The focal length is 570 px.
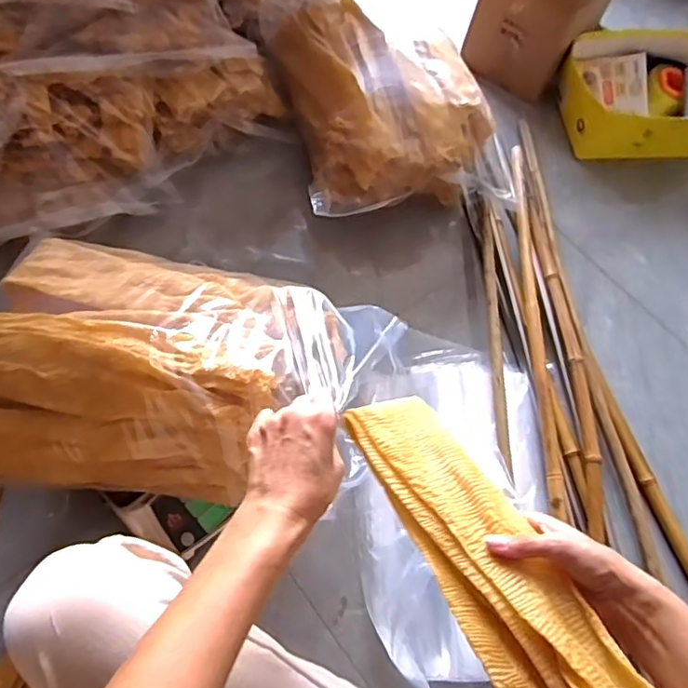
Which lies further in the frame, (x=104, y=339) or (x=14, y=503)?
(x=14, y=503)

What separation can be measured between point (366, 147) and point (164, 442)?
0.65 m

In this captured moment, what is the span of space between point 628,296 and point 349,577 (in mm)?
715

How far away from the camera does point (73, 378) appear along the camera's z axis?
557 millimetres

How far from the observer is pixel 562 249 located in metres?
1.10

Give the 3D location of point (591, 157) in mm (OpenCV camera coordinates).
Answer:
(494, -373, 1230)

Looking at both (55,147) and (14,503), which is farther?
(55,147)

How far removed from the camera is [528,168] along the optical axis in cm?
115.1

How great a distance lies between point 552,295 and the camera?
1.02 m

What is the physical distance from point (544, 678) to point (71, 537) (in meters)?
0.75

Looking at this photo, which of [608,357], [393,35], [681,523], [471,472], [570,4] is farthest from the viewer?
[393,35]

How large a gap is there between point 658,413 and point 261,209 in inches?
32.51

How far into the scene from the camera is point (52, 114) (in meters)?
0.90

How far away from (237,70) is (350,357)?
0.73 metres

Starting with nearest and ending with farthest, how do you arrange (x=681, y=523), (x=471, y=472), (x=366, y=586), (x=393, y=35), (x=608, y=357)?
(x=471, y=472) < (x=366, y=586) < (x=681, y=523) < (x=608, y=357) < (x=393, y=35)

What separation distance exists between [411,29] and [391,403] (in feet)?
5.02

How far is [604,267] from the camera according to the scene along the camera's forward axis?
111.8cm

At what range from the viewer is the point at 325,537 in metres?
0.83

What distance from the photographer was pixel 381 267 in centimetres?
110.1

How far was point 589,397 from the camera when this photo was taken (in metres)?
0.94

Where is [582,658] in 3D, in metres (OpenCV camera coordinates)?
(0.177, 0.237, 0.430)

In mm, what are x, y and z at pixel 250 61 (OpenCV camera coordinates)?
(-178, -521, 1080)

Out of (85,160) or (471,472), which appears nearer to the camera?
(471,472)
